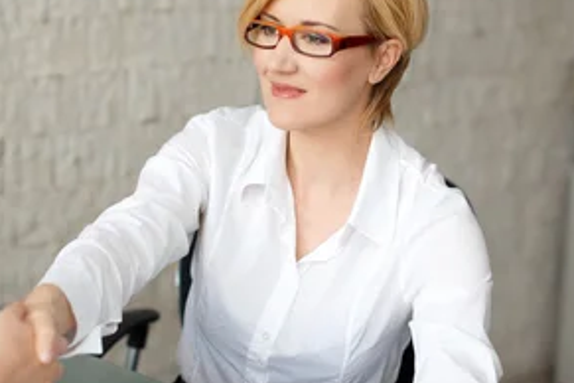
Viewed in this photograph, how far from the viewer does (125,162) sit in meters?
3.06

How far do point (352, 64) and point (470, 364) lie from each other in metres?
0.48

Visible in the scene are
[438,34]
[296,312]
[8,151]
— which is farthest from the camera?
[438,34]

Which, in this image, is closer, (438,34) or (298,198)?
(298,198)

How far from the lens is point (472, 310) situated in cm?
192

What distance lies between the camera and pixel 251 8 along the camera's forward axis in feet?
6.81

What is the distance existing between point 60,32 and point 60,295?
1188 millimetres

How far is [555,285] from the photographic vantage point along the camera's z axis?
4.22 m

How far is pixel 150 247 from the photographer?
2.06 meters

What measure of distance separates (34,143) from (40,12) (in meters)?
0.26

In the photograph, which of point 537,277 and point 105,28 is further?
point 537,277

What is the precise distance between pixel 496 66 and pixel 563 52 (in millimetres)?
296

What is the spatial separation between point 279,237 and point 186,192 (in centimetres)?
16

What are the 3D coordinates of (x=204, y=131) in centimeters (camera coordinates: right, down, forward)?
(-13, -9, 224)

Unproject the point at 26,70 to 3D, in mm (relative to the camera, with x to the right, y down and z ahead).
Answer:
(-517, -241, 2838)

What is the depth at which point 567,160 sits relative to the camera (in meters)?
4.13

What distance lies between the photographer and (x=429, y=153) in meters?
3.71

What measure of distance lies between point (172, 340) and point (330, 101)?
132 cm

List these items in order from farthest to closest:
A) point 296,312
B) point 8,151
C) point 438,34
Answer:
point 438,34 > point 8,151 > point 296,312

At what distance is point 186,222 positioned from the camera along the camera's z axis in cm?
217

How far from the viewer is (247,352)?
2.17m

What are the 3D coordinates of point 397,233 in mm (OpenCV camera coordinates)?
(161, 62, 2079)
